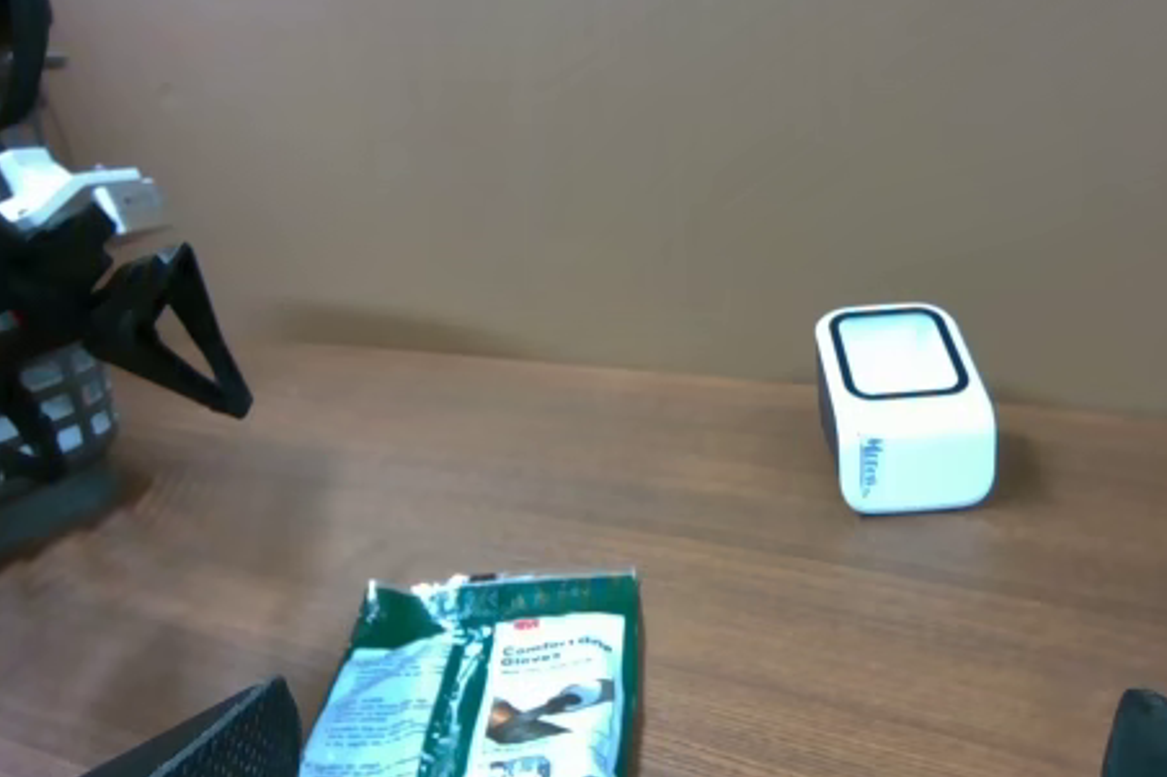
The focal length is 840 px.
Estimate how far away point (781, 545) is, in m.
0.460
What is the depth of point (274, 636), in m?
0.417
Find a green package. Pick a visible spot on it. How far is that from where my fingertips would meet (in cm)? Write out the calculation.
Where the fingertips would meet: at (700, 728), depth ≈ 9.5 cm
Green package: at (466, 775), depth ≈ 30.7 cm
Forward = object depth − fingertip depth = 30.7 − 9.5 = 21.2 cm
Right of the fingertips ≈ -8.7 cm
Down from the fingertips ≈ 9.6 cm
Straight-line distance = √(forward² + right² + down²) = √(21.2² + (-8.7)² + 9.6²) = 24.8 cm
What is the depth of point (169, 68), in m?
0.775
